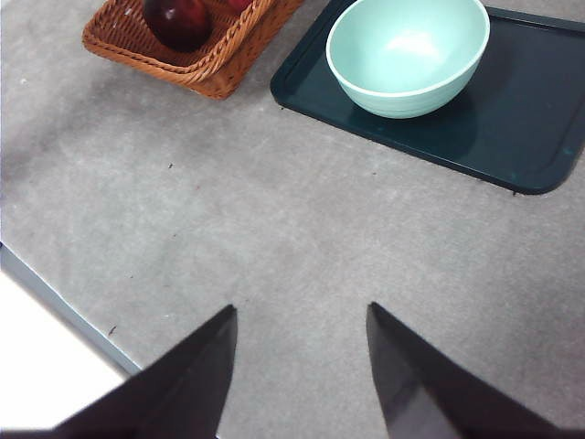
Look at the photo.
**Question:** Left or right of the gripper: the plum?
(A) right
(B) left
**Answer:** (B) left

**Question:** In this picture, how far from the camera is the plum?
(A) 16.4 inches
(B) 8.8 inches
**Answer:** (A) 16.4 inches

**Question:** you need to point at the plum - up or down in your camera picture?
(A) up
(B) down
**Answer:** (A) up

